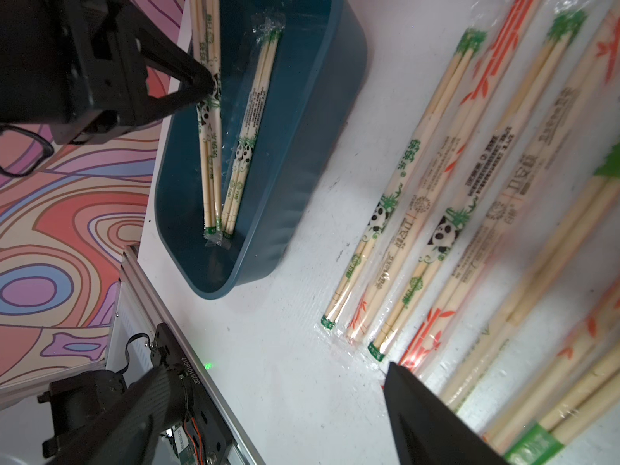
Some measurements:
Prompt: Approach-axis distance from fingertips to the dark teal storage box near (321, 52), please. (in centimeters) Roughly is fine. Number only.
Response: 12

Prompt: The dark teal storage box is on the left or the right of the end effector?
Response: right

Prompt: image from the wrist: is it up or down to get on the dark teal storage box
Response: up

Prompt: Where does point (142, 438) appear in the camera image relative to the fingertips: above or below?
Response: below

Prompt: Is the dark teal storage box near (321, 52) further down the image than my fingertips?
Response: no

